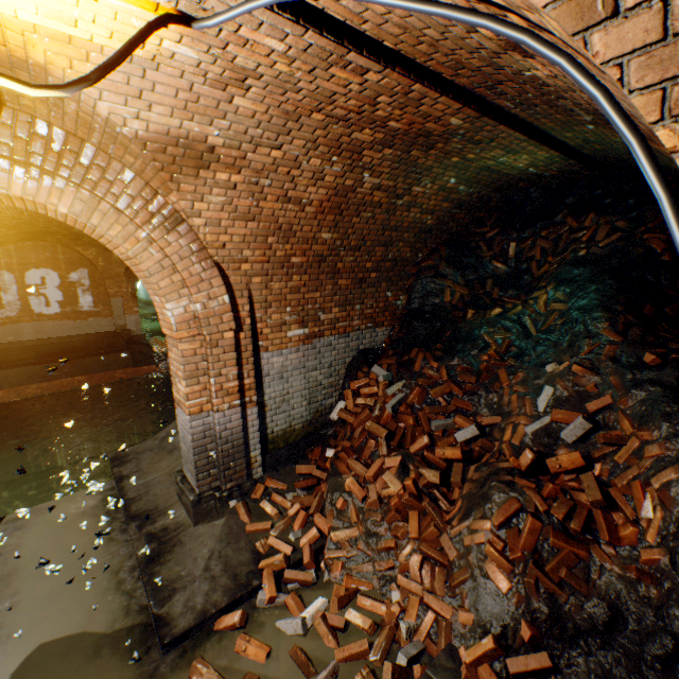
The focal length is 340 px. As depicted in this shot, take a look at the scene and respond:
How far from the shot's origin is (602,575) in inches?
106

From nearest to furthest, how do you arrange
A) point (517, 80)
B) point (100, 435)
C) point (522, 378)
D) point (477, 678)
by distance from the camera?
1. point (517, 80)
2. point (477, 678)
3. point (522, 378)
4. point (100, 435)

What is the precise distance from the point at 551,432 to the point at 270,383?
3.67 metres

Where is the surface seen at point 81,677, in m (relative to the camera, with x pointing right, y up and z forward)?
(-2.26, -2.96, 2.98)

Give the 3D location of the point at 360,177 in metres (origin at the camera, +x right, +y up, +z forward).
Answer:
(0.26, 2.02, 4.24)

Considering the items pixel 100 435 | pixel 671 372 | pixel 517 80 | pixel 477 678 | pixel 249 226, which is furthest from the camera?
pixel 100 435

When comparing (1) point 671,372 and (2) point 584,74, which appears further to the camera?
(1) point 671,372

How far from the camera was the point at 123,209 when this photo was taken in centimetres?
343

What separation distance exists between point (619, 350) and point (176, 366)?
5156 millimetres

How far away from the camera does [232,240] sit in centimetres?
408

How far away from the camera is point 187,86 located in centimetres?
250

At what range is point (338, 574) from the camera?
3854mm

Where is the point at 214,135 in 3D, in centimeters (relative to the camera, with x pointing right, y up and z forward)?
(-110, 181, 300)

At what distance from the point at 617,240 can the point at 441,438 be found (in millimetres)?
3696

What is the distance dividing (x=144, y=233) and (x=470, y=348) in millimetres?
4387

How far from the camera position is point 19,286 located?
14.0m

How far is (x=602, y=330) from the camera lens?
3938 millimetres

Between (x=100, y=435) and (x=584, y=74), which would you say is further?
(x=100, y=435)

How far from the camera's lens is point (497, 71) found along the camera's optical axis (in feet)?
7.64

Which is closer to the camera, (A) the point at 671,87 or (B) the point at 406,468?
(A) the point at 671,87

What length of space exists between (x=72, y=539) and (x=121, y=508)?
0.66 metres

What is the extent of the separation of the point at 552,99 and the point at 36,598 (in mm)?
6916

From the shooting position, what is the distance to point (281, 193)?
3.95 m
